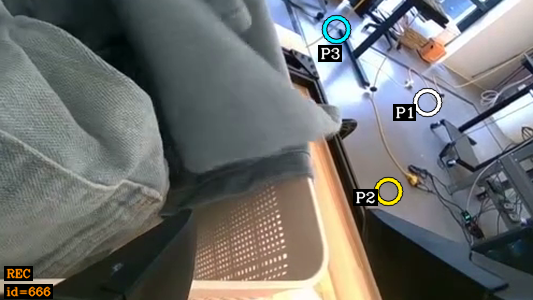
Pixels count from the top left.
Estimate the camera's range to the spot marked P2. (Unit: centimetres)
246
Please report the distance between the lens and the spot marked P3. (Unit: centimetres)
355
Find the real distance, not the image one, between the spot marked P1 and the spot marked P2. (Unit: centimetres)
197
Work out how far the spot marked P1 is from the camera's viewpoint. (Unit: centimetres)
399
